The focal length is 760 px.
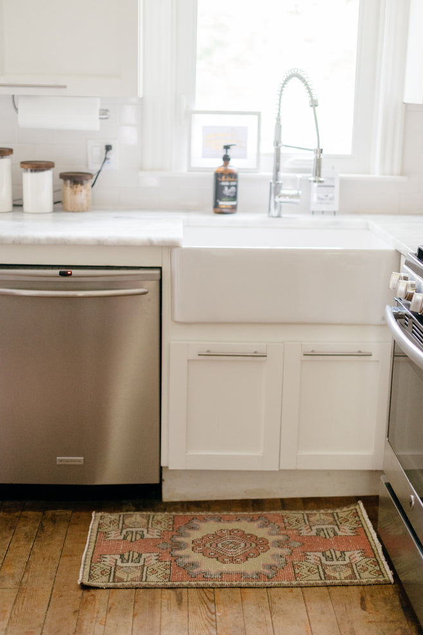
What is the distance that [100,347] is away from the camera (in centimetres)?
244

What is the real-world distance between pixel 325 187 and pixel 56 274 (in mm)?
1181

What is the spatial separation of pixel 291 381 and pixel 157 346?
1.51ft

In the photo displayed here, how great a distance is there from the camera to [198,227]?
9.42ft

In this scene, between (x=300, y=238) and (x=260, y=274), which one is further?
(x=300, y=238)

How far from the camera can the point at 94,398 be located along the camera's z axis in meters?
2.48

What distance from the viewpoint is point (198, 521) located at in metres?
2.53

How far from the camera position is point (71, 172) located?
9.71 feet

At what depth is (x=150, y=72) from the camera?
2963mm

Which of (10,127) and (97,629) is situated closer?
(97,629)

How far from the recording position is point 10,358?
2435mm

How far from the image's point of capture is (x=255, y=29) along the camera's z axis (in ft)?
9.84

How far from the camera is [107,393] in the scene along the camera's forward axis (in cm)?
248

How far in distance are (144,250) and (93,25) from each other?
0.83m

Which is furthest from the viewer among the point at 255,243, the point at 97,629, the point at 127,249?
the point at 255,243

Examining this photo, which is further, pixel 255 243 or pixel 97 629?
pixel 255 243

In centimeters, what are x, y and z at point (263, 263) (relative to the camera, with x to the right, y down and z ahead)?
(17, -17, 241)

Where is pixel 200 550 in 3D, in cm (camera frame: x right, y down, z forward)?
(-3, 72, 236)

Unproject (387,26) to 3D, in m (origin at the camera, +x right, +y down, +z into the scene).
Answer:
(0.68, -1.13, 2.95)

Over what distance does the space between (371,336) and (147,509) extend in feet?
3.17

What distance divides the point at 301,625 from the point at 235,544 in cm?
40

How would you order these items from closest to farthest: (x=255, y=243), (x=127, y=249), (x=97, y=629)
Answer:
(x=97, y=629) < (x=127, y=249) < (x=255, y=243)

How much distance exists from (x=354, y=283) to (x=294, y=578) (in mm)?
931
